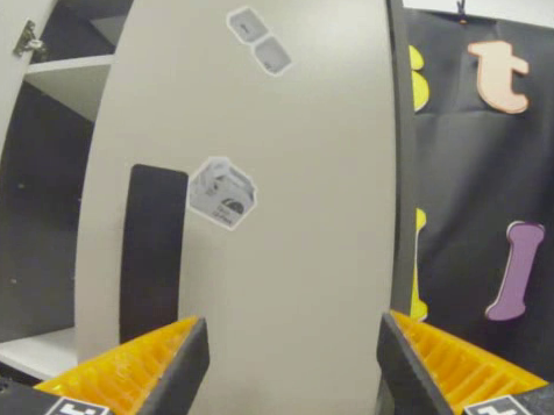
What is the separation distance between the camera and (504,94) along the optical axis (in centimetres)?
71.4

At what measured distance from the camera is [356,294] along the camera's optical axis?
0.26m

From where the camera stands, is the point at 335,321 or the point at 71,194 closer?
the point at 335,321

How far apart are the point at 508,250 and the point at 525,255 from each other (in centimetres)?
4.7

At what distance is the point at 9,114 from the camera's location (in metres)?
0.32

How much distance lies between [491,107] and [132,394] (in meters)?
0.88

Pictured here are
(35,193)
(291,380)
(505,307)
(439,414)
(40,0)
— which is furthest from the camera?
(505,307)

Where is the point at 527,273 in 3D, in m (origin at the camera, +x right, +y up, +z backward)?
(0.527, -0.173, -0.650)

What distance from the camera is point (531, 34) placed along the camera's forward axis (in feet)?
2.40

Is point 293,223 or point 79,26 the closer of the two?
point 293,223

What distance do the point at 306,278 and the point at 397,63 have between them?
0.22m

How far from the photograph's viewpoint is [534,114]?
694 millimetres

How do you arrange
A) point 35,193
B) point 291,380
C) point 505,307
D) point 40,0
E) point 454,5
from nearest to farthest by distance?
point 291,380 → point 40,0 → point 35,193 → point 505,307 → point 454,5

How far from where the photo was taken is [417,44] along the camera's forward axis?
31.07 inches

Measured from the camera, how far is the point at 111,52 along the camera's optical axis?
1.615 ft

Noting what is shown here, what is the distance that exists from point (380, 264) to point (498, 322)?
1.922 ft

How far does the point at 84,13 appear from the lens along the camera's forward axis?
1.255 feet

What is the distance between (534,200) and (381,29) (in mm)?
620

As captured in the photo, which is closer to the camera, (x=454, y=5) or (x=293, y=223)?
(x=293, y=223)

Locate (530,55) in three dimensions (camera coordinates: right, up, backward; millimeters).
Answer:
(657, 430, -719)

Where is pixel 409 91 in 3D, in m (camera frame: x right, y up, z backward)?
(0.117, 0.114, -0.297)

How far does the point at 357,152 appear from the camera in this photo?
274 millimetres

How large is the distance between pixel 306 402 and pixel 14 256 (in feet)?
1.20
